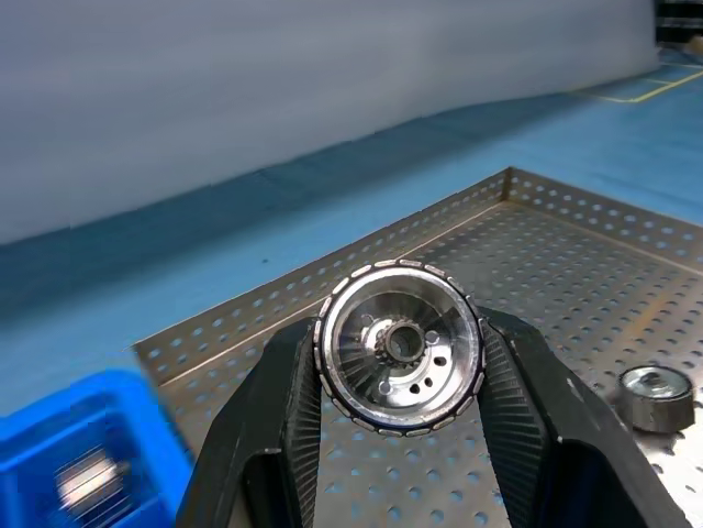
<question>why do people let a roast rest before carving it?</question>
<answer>resting helps the meat hold on to its juices so it stays moist when you cut it.</answer>
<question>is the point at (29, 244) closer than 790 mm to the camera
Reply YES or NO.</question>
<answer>YES.</answer>
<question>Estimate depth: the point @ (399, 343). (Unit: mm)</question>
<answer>Around 92 mm.</answer>
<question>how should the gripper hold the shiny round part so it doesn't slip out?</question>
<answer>firmly, by its outer rim</answer>
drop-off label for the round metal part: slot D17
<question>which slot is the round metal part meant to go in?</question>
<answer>slot D17</answer>
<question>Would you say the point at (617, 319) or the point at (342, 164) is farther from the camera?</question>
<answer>The point at (342, 164).</answer>
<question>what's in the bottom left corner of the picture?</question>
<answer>a blue plastic bin</answer>
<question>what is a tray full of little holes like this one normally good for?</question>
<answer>it holds parts while letting liquid or air pass through the holes.</answer>
